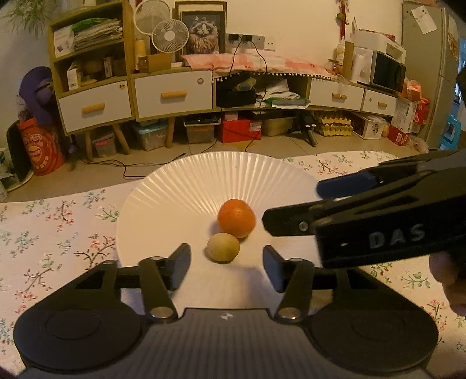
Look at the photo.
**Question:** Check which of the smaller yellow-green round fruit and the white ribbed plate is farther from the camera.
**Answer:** That's the white ribbed plate.

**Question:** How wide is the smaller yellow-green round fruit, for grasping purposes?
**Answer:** Maybe 2.7 cm.

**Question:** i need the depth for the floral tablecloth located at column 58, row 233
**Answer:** Close to 20.1 cm.

